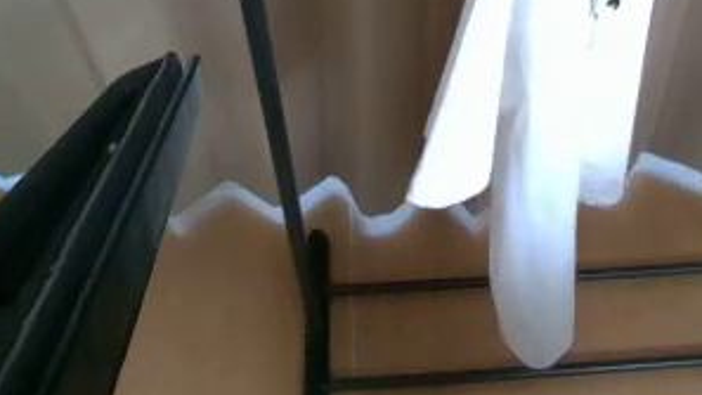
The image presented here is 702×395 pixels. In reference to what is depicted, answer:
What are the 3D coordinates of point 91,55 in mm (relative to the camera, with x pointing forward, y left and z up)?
(1200, 393, 219)

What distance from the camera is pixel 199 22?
3.778ft

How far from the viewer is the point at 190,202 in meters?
1.500

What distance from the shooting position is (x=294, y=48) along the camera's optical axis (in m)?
1.186

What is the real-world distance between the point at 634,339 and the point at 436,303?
33.5 centimetres

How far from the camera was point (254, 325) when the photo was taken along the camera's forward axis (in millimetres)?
1365

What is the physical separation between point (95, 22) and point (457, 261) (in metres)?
0.721

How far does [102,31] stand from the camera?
1.151m

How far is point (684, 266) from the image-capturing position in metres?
1.335

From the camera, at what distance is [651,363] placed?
48.78 inches

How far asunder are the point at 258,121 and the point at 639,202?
723 mm

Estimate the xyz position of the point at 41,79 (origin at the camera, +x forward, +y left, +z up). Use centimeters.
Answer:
(128.8, 49.9, 19.5)

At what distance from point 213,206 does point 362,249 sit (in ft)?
0.993

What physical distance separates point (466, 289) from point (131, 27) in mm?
698

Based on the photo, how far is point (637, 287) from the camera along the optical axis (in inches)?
52.52

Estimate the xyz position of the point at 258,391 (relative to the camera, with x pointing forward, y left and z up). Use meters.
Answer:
(1.294, 0.143, -0.305)

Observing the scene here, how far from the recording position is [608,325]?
129.8cm

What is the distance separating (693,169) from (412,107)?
1.890 feet
